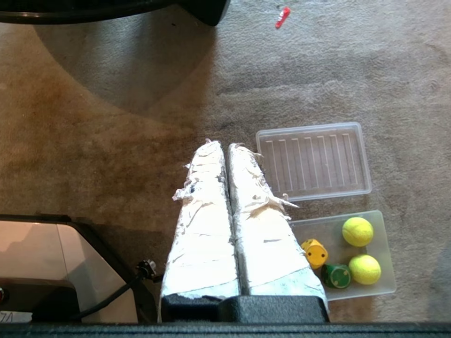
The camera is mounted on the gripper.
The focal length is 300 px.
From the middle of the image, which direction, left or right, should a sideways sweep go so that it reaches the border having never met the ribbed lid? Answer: Left.
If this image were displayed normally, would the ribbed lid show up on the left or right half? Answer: Right.
